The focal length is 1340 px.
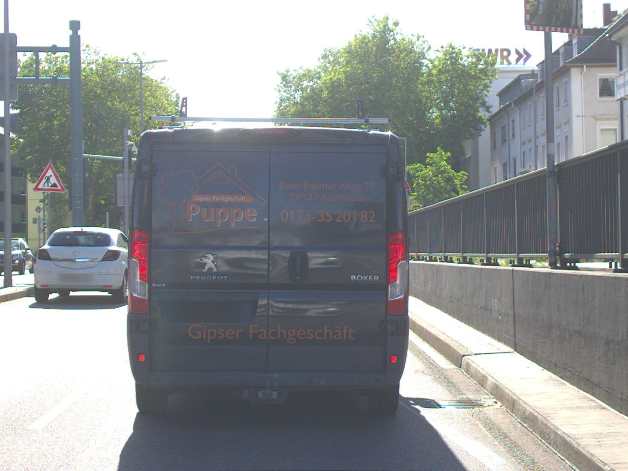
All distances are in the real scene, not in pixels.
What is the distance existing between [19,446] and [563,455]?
3.58 m

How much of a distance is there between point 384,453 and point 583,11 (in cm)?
574

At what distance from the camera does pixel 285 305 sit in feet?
30.7

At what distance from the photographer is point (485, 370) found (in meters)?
12.6

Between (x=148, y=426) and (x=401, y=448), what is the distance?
2.02 meters

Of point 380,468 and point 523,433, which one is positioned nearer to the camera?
point 380,468

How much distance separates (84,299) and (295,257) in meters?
17.8

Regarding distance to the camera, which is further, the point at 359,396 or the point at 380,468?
the point at 359,396

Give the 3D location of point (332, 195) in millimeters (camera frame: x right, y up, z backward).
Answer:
(130, 275, -9347)

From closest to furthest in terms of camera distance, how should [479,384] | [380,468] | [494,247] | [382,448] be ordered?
[380,468], [382,448], [479,384], [494,247]

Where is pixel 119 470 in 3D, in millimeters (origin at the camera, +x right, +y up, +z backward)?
(-1167, -1404, -8085)

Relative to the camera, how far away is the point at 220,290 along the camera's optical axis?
30.7 ft

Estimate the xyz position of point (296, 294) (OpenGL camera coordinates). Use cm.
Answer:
(-12, -41, -937)

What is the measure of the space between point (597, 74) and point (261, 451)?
73.4 m

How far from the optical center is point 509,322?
1460 cm

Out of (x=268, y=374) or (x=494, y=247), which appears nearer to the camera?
(x=268, y=374)

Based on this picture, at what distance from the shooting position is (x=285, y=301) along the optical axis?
9.34 metres

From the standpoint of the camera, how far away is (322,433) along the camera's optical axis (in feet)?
31.6

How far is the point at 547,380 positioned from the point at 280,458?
145 inches

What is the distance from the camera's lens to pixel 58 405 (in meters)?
10.9

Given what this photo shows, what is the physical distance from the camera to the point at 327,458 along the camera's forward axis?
865cm

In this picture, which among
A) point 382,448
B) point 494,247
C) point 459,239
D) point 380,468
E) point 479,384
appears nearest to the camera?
point 380,468

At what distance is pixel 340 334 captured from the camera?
939 cm
